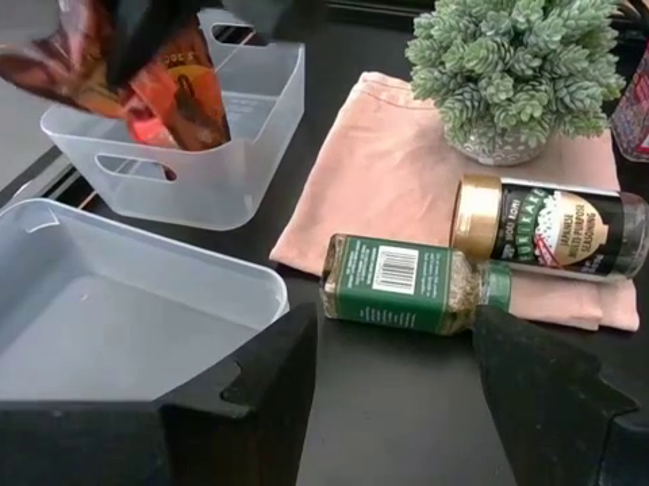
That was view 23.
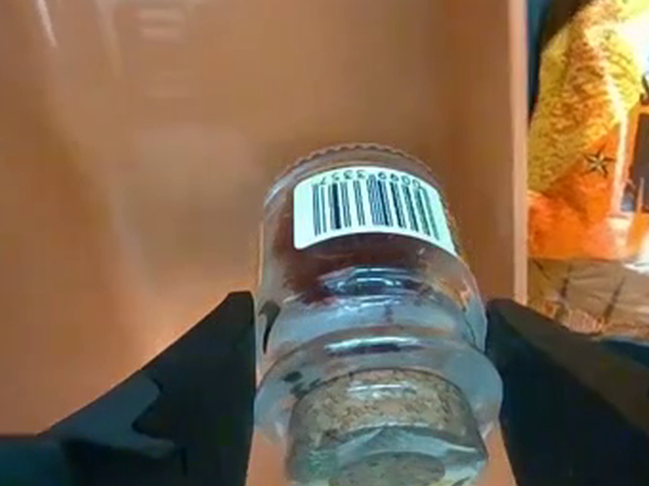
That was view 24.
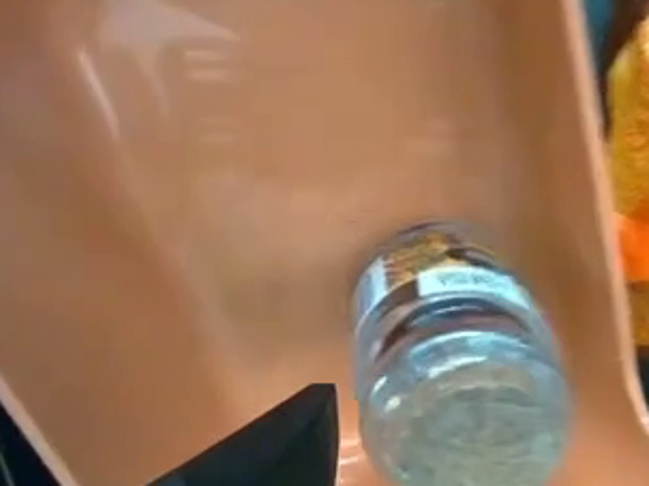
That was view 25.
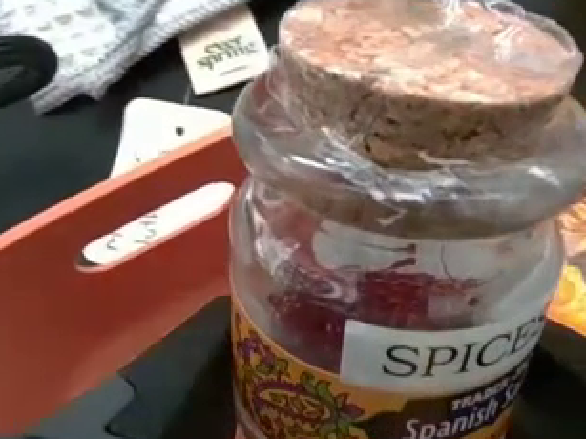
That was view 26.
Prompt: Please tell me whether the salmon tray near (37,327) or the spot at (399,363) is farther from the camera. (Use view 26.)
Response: The salmon tray near (37,327)

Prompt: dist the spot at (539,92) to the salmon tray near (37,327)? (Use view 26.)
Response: 4.4 inches

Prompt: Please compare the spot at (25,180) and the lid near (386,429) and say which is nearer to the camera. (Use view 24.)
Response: The lid near (386,429)

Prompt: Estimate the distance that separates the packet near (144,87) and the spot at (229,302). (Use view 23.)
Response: 5.4 inches

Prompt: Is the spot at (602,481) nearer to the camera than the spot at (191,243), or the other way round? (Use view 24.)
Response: The spot at (602,481)

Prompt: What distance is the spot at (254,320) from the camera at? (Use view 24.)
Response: 3.7 inches

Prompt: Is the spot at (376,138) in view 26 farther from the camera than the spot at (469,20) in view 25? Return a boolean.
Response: False

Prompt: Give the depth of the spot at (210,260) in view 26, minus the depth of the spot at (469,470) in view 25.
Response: 1.0 inches

